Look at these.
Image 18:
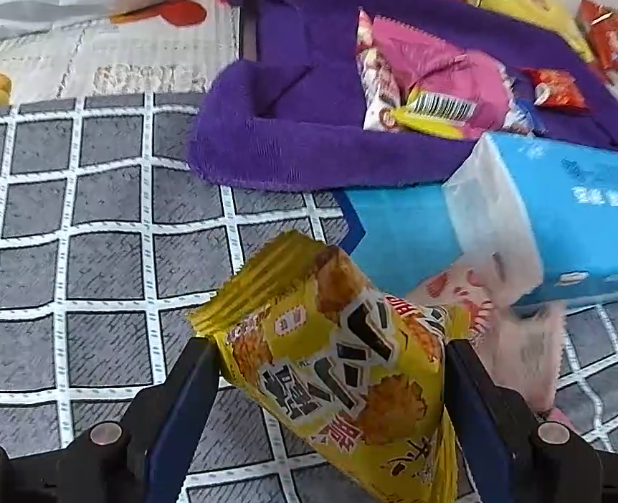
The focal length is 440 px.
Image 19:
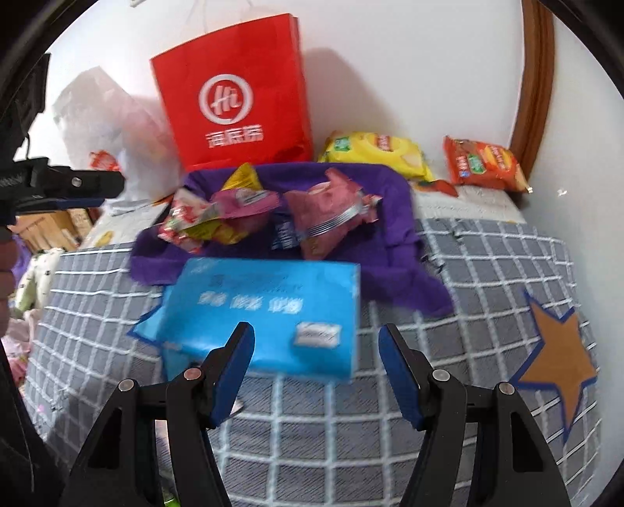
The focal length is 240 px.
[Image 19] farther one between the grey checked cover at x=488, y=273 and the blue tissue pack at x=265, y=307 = The grey checked cover
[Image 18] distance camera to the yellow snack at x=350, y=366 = 9.2 cm
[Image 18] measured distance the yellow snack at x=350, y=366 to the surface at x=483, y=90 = 19.8 cm
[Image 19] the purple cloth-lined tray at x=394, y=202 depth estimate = 27.5 cm
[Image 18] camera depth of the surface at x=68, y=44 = 27.5 cm
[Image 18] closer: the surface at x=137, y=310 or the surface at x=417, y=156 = The surface at x=137, y=310
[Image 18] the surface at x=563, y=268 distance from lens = 17.2 cm
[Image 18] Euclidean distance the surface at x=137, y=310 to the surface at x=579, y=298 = 22.1 cm
